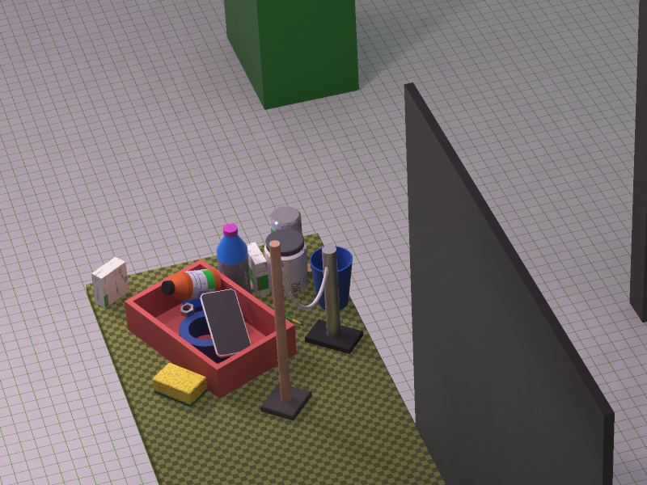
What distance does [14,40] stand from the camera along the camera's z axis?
24.526 ft

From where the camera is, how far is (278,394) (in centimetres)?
509.3

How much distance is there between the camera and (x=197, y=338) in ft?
17.26

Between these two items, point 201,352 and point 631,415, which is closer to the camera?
point 201,352

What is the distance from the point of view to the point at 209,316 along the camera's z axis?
5194 mm

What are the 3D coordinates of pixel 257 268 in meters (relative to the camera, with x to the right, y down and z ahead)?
(-0.136, 0.054, 5.319)

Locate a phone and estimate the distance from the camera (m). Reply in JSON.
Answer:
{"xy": [225, 322], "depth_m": 5.188}

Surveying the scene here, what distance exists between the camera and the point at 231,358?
5.09 meters

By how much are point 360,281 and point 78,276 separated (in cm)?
71.9

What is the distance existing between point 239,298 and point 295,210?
245 millimetres

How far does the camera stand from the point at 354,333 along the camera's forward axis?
17.162 ft

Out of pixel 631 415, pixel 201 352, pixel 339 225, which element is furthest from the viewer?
pixel 339 225

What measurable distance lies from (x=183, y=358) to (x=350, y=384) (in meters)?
0.34

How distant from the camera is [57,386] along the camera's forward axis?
6234 millimetres

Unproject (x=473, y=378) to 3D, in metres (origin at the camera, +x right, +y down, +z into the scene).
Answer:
(0.311, 0.282, 5.353)

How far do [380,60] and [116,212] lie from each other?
0.97 m

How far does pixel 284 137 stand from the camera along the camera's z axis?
7.02 meters

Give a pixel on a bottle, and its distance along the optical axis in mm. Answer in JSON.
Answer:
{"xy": [192, 284], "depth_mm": 5247}

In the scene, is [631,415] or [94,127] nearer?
[631,415]
